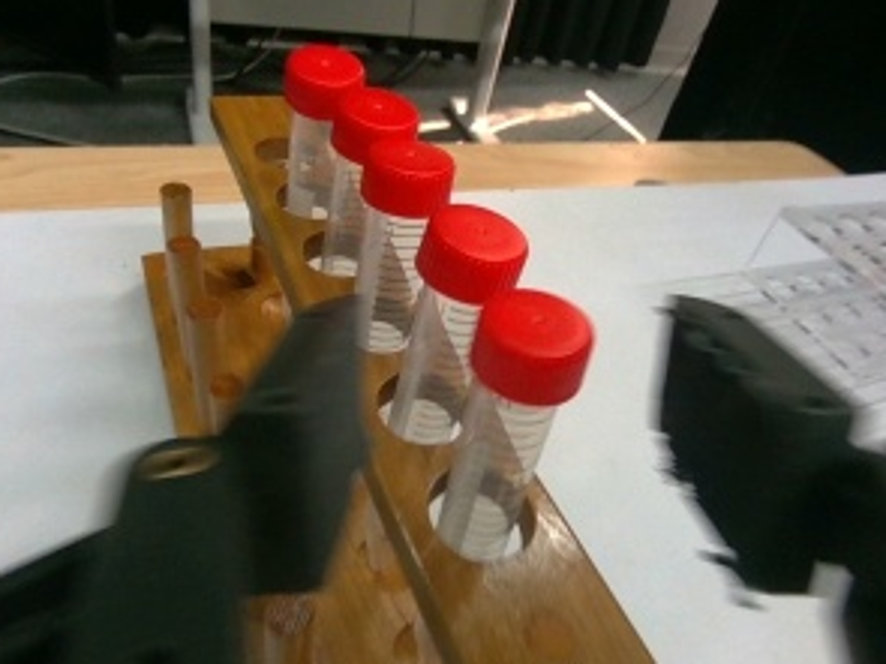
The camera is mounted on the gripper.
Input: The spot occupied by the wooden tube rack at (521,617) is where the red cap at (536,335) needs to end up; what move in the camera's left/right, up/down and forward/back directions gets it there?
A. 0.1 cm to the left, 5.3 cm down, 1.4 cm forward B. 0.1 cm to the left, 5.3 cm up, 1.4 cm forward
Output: A.
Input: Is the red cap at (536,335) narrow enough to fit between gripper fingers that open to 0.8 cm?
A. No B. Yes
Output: A.
